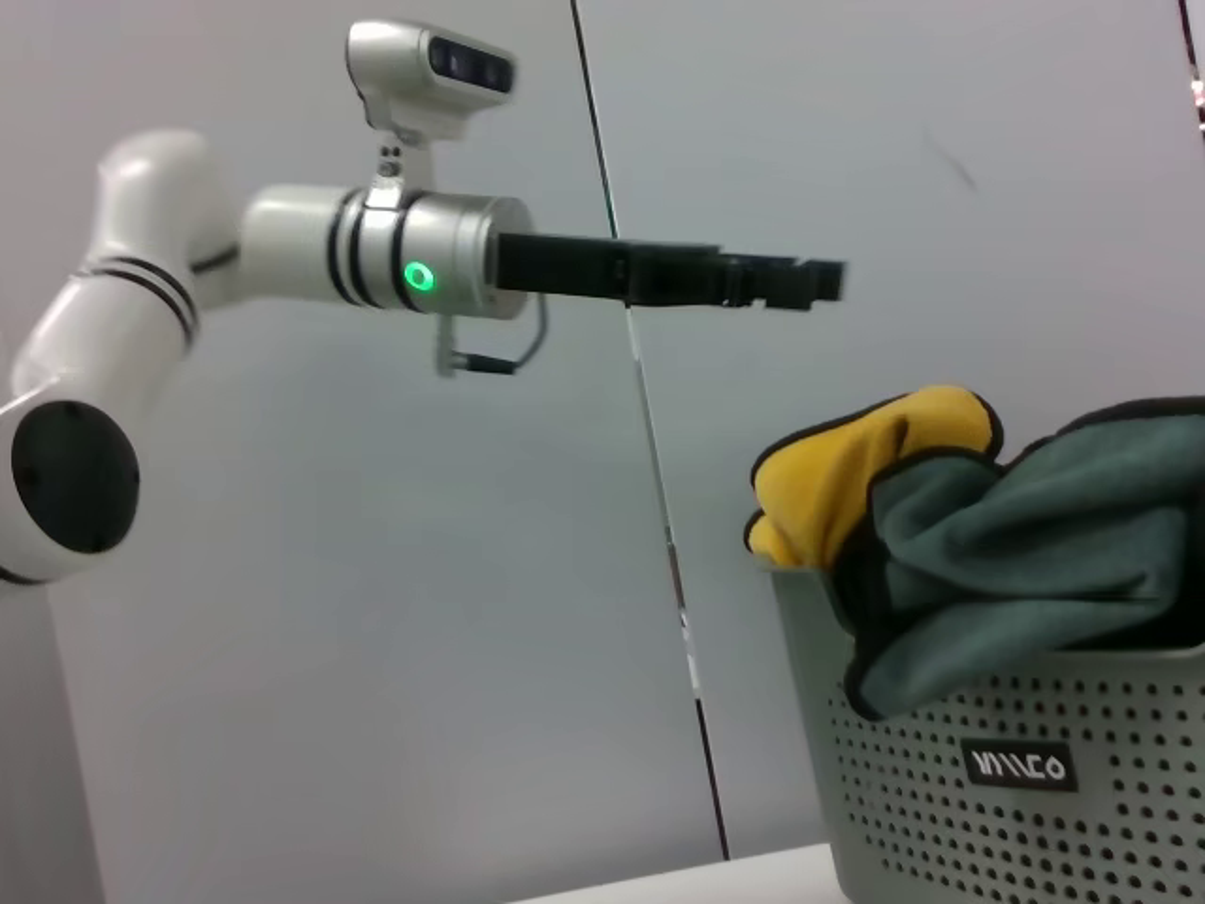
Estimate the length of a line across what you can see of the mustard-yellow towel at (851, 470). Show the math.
True size ≈ 14.4 cm
Edges: (750, 547), (962, 388)
Size in pixels = √((962 − 750)² + (547 − 388)²) = 265 px
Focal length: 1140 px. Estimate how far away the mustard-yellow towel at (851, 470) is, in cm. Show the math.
Distance = focal length × true size / size in pixels = 1140 × 14.4 / 265 = 61.9 cm
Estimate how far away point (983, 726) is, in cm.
50.7
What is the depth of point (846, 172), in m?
0.753
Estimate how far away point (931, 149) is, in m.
0.753
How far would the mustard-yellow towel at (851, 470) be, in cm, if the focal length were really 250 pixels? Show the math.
Distance = focal length × true size / size in pixels = 250 × 14.4 / 265 = 13.6 cm
